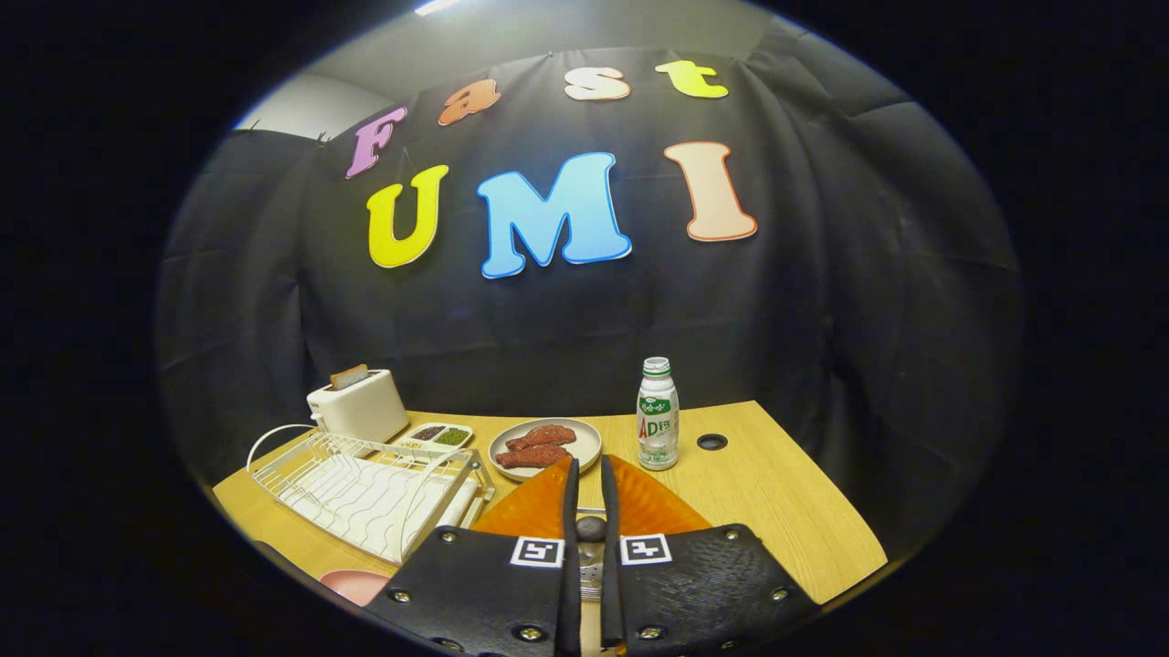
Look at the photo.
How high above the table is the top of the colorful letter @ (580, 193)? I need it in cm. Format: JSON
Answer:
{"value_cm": 61.0}
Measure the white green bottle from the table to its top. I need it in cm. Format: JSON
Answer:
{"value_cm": 18.2}
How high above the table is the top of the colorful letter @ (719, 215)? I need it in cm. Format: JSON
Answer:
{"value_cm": 65.4}
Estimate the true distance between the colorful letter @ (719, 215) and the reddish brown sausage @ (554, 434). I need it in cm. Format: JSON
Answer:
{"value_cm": 58.9}
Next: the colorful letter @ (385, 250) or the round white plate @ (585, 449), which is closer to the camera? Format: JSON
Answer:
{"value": "round white plate"}
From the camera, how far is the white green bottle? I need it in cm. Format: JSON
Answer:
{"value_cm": 36.3}
